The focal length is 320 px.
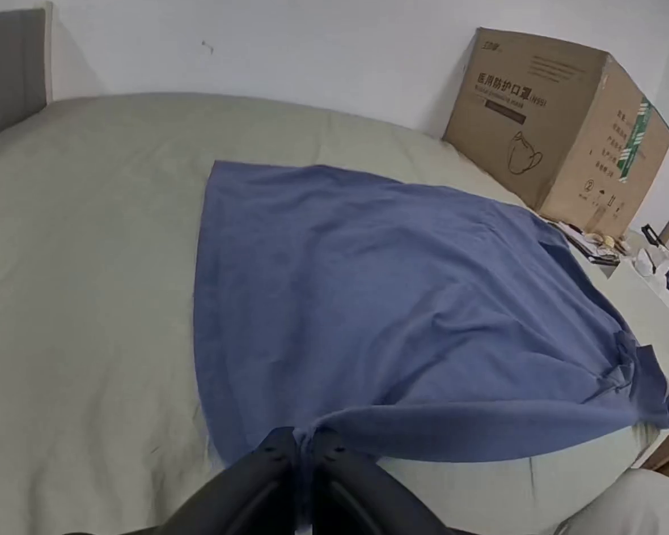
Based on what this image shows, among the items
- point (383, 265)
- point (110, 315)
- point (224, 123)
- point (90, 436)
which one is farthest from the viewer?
point (224, 123)

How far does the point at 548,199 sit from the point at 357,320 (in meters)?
0.77

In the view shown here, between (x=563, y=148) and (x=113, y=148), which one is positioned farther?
(x=563, y=148)

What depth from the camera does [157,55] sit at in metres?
0.81

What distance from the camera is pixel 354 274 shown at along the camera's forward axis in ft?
1.00

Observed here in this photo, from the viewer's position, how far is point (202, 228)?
31.2 cm

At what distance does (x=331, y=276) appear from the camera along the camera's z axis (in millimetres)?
296

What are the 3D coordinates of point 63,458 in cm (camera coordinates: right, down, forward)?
(-15.2, 10.7, 11.5)

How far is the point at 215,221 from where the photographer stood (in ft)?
1.06

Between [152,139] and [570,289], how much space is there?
2.456ft

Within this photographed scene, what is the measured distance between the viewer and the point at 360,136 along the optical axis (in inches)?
31.41

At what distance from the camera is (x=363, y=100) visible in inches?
42.47

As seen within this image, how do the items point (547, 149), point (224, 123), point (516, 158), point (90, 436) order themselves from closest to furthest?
point (90, 436)
point (224, 123)
point (547, 149)
point (516, 158)

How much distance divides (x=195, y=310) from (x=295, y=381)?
95mm

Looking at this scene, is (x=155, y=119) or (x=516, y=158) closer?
(x=155, y=119)

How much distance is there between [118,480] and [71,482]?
30mm

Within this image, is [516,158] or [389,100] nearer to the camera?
[516,158]

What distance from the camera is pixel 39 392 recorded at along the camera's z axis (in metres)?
0.14

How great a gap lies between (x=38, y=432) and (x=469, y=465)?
0.29 metres

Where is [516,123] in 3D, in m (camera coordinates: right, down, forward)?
(0.562, -0.446, 0.834)

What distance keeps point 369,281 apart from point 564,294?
12.58 inches

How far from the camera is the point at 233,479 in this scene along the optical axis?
6.9 cm

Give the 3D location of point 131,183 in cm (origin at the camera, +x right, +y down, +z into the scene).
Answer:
(-26.2, -11.5, 35.9)
